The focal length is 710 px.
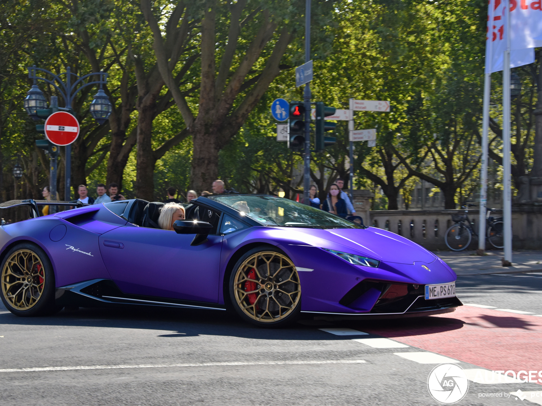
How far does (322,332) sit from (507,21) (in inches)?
410

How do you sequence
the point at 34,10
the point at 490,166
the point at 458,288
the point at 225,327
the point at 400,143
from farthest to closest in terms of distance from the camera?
the point at 490,166 > the point at 400,143 > the point at 34,10 > the point at 458,288 > the point at 225,327

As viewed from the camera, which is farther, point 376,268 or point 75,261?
point 75,261

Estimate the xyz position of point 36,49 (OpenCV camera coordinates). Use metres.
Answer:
(-7.90, -5.19, 23.85)

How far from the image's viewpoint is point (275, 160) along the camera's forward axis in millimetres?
42437

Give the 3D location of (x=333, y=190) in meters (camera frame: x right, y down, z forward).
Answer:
(1.24, -0.24, 14.06)

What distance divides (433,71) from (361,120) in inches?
135

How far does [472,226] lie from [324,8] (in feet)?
23.4

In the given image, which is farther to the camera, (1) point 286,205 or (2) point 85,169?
(2) point 85,169

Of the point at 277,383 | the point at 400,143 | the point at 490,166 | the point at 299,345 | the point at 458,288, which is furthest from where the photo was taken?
the point at 490,166

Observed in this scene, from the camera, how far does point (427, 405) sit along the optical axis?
11.5ft

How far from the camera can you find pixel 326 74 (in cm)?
2539

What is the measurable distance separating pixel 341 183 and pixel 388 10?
7.67 meters

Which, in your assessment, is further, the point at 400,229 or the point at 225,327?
the point at 400,229

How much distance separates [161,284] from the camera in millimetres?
6351

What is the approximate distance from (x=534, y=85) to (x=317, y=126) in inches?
661

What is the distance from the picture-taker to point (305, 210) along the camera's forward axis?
22.5 feet

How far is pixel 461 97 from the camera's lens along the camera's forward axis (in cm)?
3041

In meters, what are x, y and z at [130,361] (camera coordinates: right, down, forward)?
(-0.92, 1.04, 4.64)

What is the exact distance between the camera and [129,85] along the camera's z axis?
103ft

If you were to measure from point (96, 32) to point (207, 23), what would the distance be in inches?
281

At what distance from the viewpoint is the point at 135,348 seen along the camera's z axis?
16.8ft

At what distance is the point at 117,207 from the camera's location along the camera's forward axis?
707 centimetres
